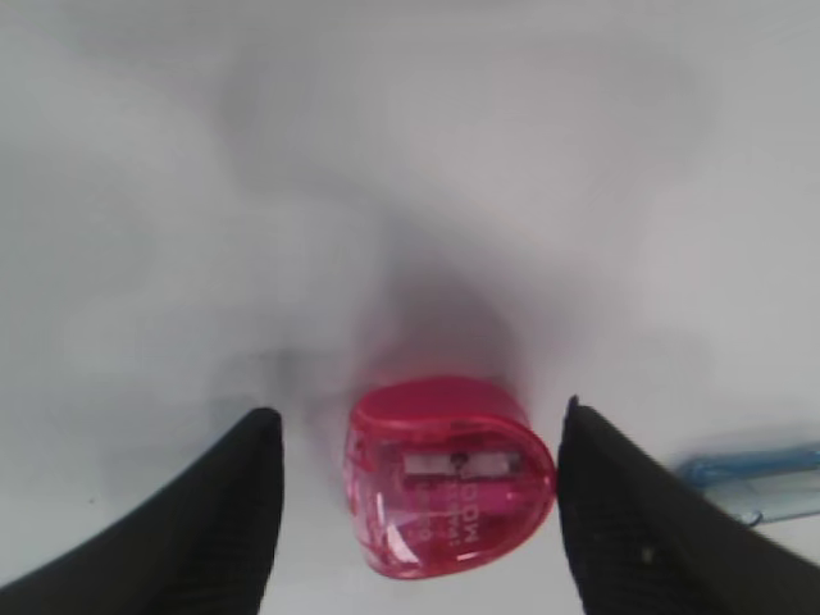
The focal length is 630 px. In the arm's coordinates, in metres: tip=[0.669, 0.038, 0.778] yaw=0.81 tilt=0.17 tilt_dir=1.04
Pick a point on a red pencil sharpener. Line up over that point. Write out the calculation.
Red pencil sharpener: pixel (451, 479)
Going straight down, the gripper lands at: (422, 451)
Offset right in the picture: about 0.005 m
Offset up in the picture: about -0.004 m
Picture right, in the arm's axes = (cos(yaw), sin(yaw)) = (cos(0.81), sin(0.81)) = (0.689, 0.724)
Picture up, in the arm's axes = (-sin(yaw), cos(yaw)) = (-0.724, 0.689)
Move = offset right * picture right + offset up * picture up = 0.005 * (0.689, 0.724) + (-0.004) * (-0.724, 0.689) = (0.006, 0.001) m
Target = tip + move = (0.669, 0.038) + (0.006, 0.001) = (0.675, 0.039) m
Length of the move = sqrt(0.006^2 + 0.001^2) = 0.006 m
Lined up before the move (within 0.02 m)? 0.006 < 0.02, so yes
